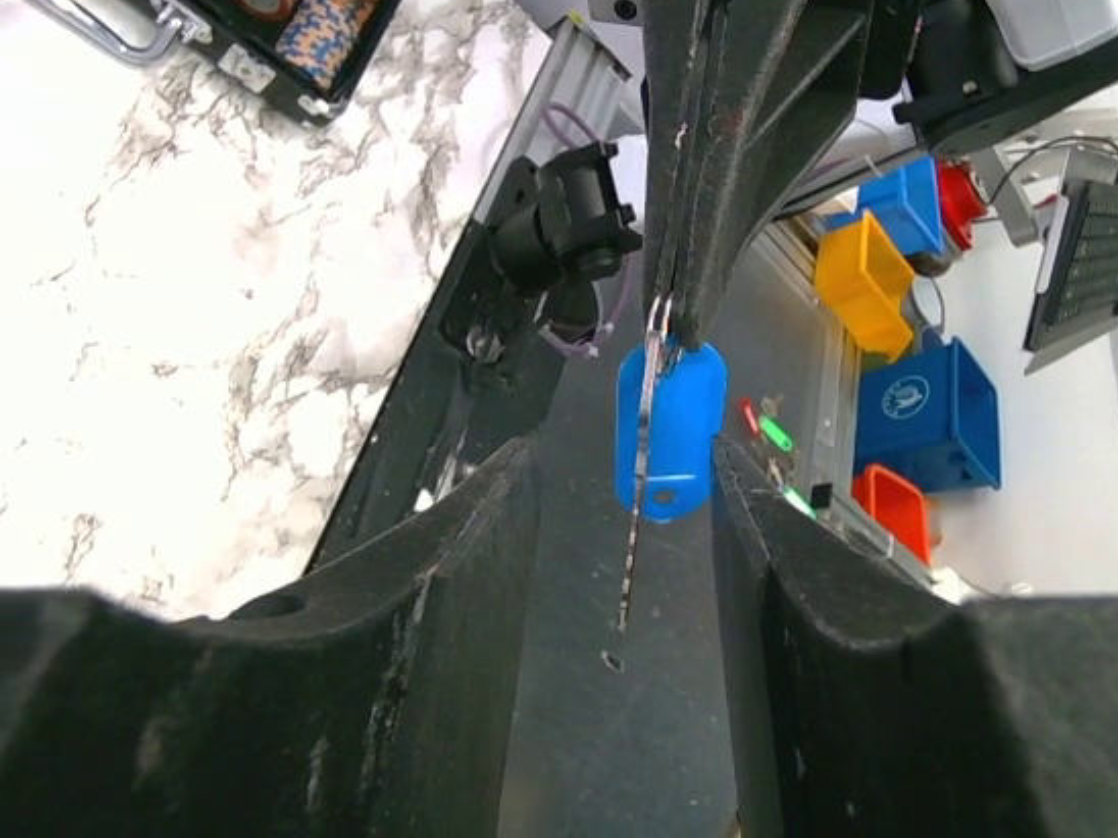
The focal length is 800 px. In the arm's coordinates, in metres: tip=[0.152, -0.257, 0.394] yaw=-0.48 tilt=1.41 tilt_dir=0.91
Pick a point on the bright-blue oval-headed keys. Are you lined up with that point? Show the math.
Bright-blue oval-headed keys: pixel (670, 429)
Spot straight below the gripper: (68, 632)
Offset right in the image ≈ 0.013 m
Offset up in the image ≈ 0.010 m
Image right, in the arm's axes = (cos(yaw), sin(yaw)) = (cos(-0.48), sin(-0.48)) = (0.887, -0.462)
Image up, in the arm's axes = (-sin(yaw), cos(yaw)) = (0.462, 0.887)
Move = offset right * image right + offset up * image up = 0.013 * (0.887, -0.462) + 0.010 * (0.462, 0.887) = (0.016, 0.003) m
Target = tip + move = (0.152, -0.257) + (0.016, 0.003) = (0.168, -0.254) m
Distance to move = sqrt(0.016^2 + 0.003^2) = 0.016 m
Lined up (within 0.02 m)? 0.016 < 0.02, so yes
